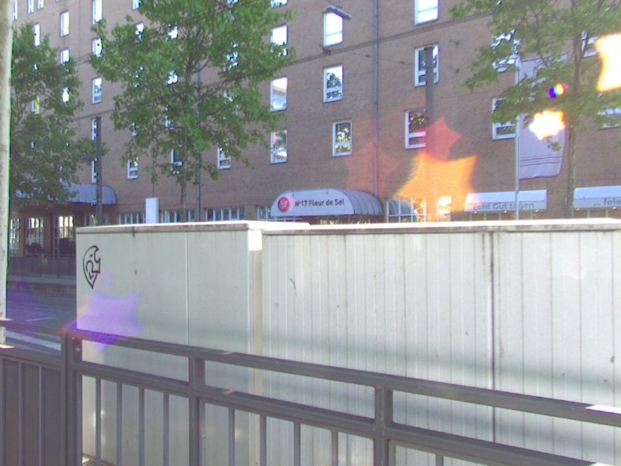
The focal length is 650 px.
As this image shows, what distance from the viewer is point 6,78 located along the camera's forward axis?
12.9 ft

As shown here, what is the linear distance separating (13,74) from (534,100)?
1291cm

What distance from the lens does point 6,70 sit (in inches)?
156

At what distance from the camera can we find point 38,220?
47.9 m

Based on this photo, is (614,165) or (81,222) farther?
(614,165)

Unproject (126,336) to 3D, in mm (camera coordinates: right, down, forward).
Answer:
(-3223, 1783, 11103)

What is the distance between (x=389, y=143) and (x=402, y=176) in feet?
5.54

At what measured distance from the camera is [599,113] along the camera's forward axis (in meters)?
13.1

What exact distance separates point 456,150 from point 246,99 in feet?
45.4

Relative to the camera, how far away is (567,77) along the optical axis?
45.0ft

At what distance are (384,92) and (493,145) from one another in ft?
18.7

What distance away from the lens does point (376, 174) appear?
105 ft

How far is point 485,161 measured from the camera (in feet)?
96.3

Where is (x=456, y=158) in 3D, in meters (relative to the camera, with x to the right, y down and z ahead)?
(6.18, -3.14, 30.01)

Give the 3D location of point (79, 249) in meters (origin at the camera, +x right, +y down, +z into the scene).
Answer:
(-1.09, 0.07, 2.94)

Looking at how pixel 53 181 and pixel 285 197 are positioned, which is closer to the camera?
pixel 53 181

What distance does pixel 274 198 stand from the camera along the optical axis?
35.3 m

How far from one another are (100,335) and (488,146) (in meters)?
21.8

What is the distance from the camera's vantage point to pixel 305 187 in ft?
112

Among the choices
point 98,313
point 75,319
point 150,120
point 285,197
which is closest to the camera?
point 75,319

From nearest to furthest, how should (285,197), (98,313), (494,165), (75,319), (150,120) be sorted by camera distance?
(75,319)
(98,313)
(150,120)
(494,165)
(285,197)

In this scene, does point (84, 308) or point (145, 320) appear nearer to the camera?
point (145, 320)

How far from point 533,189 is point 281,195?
10758mm
